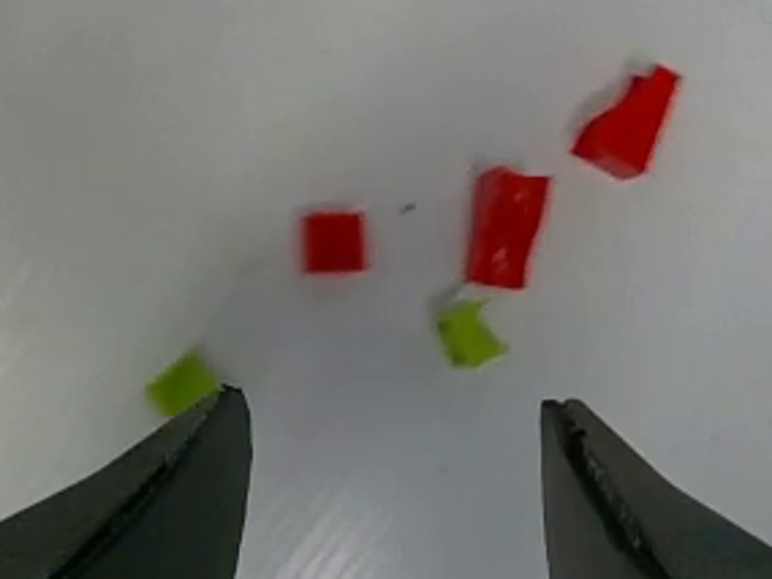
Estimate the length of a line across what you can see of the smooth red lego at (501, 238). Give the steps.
Physical size ≈ 3.4 cm
Opposite edges: (492, 286), (515, 169)
Size in pixels = √((515 − 492)² + (286 − 169)²) = 119 px
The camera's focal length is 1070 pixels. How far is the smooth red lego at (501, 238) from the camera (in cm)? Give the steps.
Depth = focal length × physical size ÷ size in pixels = 1070 × 3.4 ÷ 119 = 30.6 cm
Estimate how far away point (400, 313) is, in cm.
29.9
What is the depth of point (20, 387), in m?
0.270
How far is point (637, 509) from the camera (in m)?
0.102
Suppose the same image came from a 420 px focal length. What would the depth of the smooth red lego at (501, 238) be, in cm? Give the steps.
Depth = focal length × physical size ÷ size in pixels = 420 × 3.4 ÷ 119 = 12.0 cm
